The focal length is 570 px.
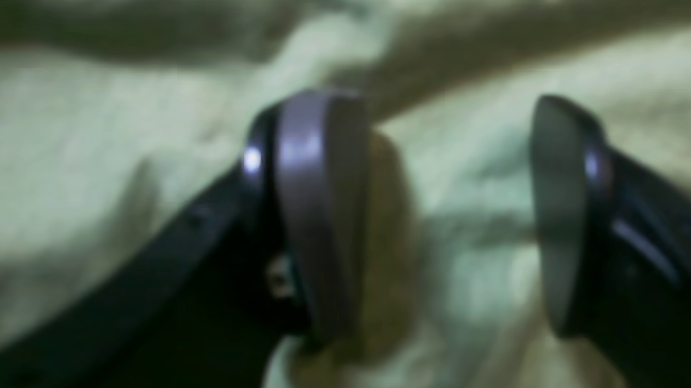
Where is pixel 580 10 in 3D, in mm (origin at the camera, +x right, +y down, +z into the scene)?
(48, -38, 110)

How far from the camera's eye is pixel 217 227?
0.276ft

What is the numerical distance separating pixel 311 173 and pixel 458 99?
0.146 feet

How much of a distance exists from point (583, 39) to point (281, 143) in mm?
69

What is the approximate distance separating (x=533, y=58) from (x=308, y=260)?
0.209 feet

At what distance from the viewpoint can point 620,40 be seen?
11.2 centimetres

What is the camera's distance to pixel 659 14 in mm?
111

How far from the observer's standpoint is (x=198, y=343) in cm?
7.7

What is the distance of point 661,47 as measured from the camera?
0.365ft

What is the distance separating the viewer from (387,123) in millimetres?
117

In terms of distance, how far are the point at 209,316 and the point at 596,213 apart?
0.182 feet

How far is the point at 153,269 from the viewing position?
0.077 metres

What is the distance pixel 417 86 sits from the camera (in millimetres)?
115

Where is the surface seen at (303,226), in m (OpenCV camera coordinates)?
(-0.006, 0.005, 0.087)

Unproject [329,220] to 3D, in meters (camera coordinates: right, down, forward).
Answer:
(-0.002, 0.004, 0.086)

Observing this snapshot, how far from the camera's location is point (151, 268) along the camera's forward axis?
77mm
